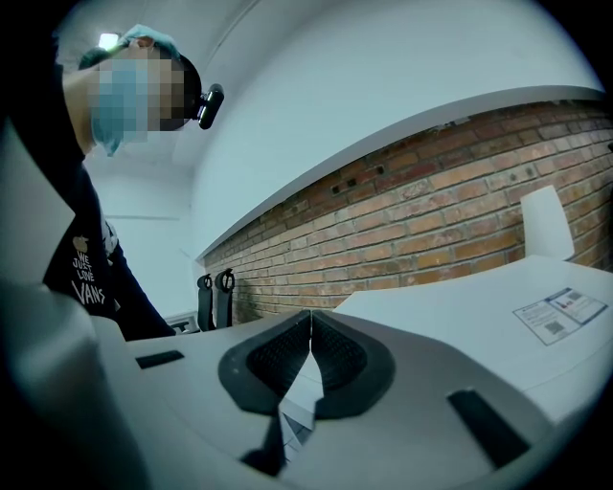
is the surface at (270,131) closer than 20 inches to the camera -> Nope
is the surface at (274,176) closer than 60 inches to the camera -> Yep
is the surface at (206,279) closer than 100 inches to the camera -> Yep
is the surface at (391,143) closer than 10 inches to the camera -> Nope
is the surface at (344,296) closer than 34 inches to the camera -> Yep
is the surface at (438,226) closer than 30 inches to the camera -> Yep
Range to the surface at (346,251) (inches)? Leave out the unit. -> 22.3
